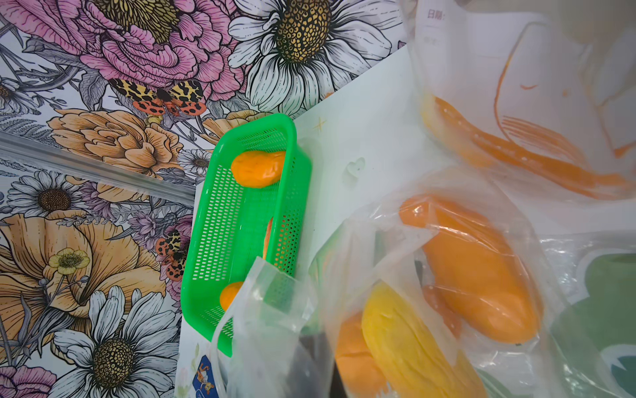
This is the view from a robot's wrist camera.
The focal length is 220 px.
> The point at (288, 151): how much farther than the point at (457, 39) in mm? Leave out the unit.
199
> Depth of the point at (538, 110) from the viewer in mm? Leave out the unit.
138
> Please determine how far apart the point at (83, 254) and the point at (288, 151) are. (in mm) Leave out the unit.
580
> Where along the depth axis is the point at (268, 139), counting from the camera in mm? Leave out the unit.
450
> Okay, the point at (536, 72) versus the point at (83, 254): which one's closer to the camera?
point at (536, 72)
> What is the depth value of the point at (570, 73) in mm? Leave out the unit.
113
